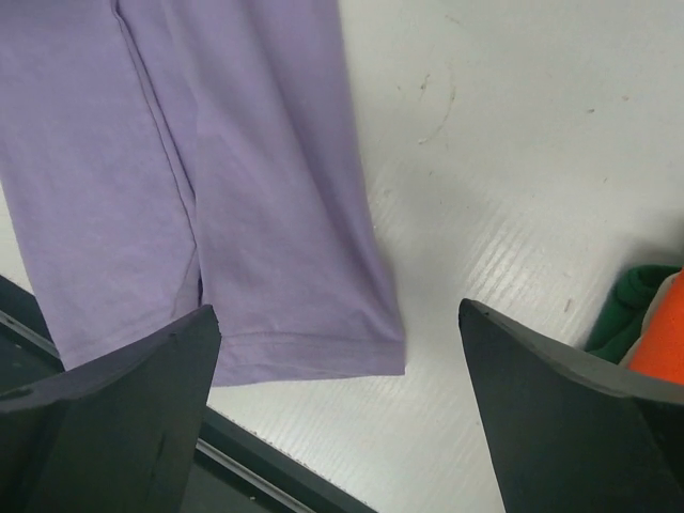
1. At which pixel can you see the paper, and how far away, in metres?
Not in this picture
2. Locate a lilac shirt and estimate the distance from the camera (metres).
<246, 192>, 0.240 m
